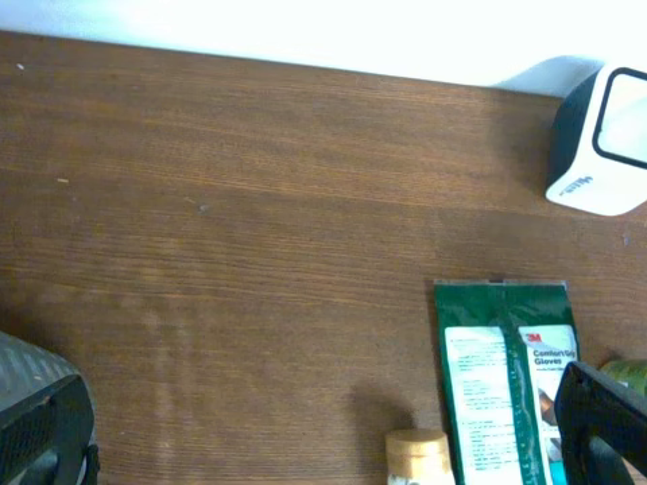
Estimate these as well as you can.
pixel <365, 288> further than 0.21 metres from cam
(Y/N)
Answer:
Y
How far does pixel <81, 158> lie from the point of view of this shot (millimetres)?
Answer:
Somewhere near 401 millimetres.
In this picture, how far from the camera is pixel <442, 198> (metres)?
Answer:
Its depth is about 0.45 metres.
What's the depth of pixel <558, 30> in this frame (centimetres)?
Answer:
42 centimetres from the camera.
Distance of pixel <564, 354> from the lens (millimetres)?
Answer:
It's roughly 401 millimetres from the lens.
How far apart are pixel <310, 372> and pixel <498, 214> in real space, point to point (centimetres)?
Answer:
~25 centimetres
